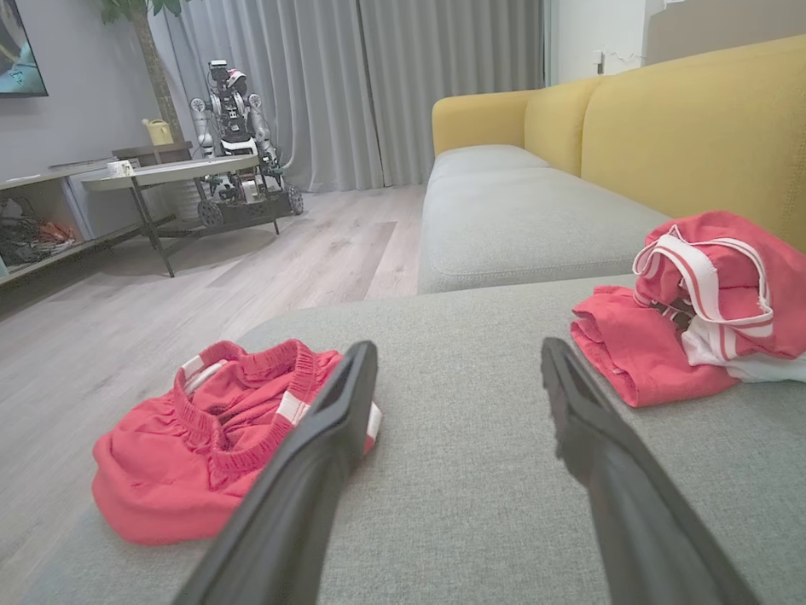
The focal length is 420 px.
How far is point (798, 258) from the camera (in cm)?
33.8
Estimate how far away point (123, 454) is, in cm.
28.2
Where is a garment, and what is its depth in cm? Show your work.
Location: (185, 452)
Opposite edges: (122, 536), (255, 353)
Size in the image = √((255 - 122)² + (536 - 353)²) = 226 px
True size ≈ 15.1 cm
Depth = focal length × true size / size in the image = 420 × 15.1 / 226 = 28.1 cm
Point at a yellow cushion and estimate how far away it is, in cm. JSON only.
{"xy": [795, 132], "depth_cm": 62.8}
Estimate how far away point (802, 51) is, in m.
0.629
